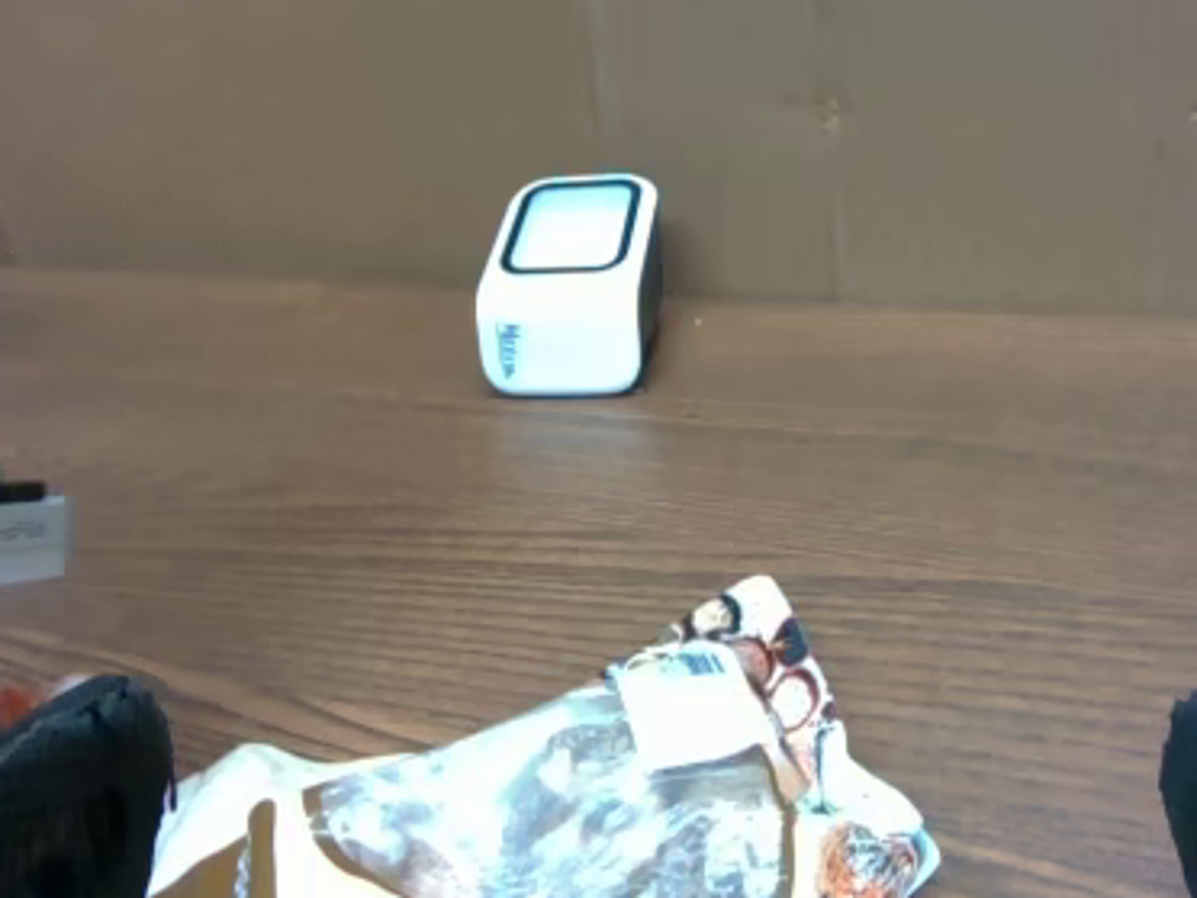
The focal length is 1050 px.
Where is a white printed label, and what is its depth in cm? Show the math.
Position in the image: (693, 706)
Endpoints: (631, 724), (750, 686)
Apparent size = sqrt((750 - 631)**2 + (724 - 686)**2) = 125 px
Actual size ~ 3.7 cm
Depth = focal length * actual size / apparent size = 1050 * 3.7 / 125 = 31.1 cm
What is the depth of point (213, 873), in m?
0.284
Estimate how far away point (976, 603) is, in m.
0.381
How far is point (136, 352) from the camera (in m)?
0.694
